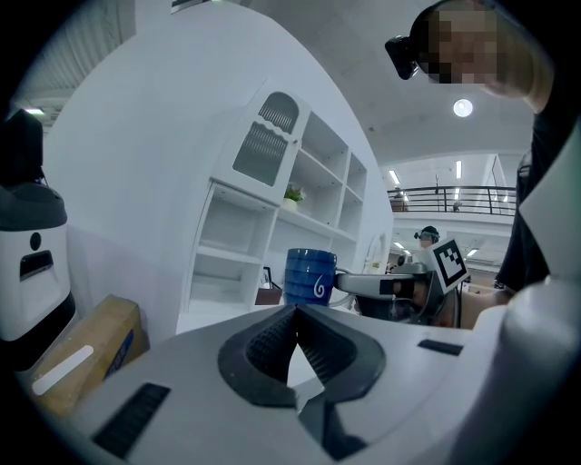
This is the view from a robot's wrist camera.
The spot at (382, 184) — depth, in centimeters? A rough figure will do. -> 185 cm or so.
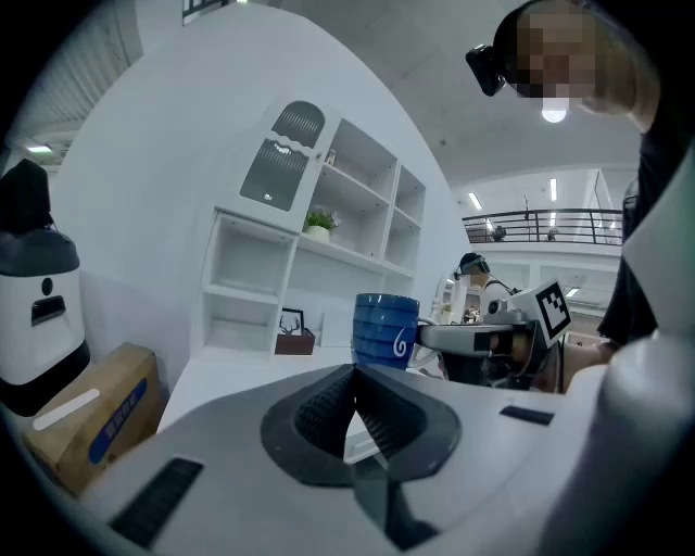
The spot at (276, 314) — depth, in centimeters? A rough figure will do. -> 56 cm or so.
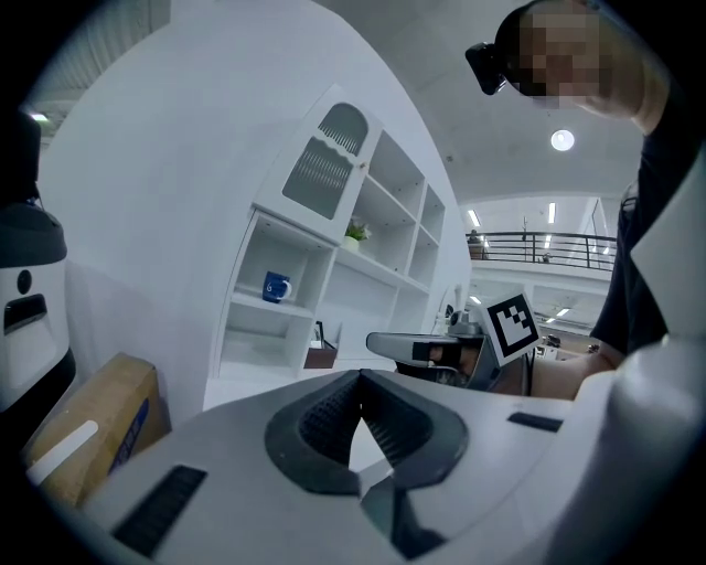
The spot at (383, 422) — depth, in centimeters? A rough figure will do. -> 8 cm or so.
